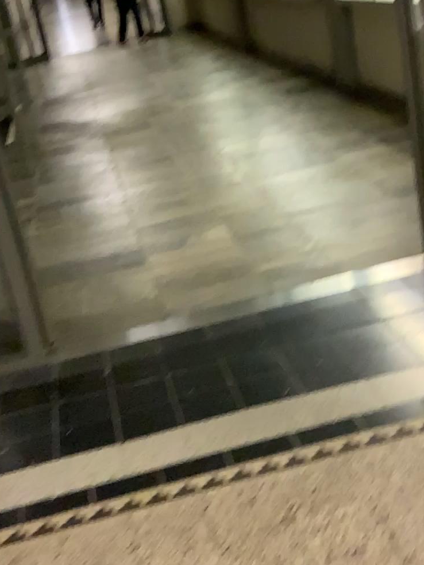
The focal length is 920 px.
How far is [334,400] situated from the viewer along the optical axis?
281 centimetres

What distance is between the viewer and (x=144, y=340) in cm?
349

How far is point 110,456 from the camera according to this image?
2777 mm

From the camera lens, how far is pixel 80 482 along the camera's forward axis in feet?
8.77

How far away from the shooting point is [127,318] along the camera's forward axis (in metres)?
3.93

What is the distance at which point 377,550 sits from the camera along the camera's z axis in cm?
215

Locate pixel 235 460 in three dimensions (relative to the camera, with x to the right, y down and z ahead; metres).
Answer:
(0.07, 0.51, 2.63)

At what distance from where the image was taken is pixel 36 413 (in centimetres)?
316

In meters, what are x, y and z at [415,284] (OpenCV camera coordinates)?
(0.80, 0.01, 3.61)

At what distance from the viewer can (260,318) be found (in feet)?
11.5

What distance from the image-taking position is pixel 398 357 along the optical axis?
3087 mm
